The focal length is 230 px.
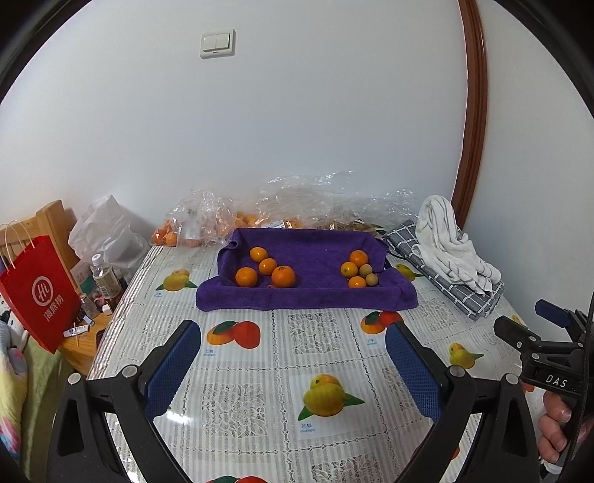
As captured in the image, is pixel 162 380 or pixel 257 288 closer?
pixel 162 380

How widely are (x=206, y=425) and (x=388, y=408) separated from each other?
228 millimetres

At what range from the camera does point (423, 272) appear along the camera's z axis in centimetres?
46.4

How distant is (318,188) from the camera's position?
563 millimetres

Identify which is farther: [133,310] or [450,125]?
[450,125]

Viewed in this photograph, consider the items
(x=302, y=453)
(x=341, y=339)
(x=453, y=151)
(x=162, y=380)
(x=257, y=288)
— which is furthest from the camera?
(x=453, y=151)

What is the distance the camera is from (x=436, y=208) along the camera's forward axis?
0.47 metres

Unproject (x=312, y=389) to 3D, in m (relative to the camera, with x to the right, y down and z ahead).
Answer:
(0.023, 0.168, 0.258)

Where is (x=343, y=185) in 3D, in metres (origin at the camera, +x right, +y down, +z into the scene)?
(0.125, -0.181, 0.545)

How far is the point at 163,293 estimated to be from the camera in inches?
14.99

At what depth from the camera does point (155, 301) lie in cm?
36.1

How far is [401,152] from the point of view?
57.0 centimetres

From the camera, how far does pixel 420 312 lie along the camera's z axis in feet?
1.23

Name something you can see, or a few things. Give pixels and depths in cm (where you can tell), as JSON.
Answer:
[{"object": "purple towel", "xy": [308, 293], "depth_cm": 36.7}, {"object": "red paper bag", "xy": [40, 293]}]

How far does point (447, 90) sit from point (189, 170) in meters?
0.83

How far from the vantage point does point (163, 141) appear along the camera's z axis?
1.601ft

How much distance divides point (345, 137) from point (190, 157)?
0.42 meters

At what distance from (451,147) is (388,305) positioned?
0.61 meters
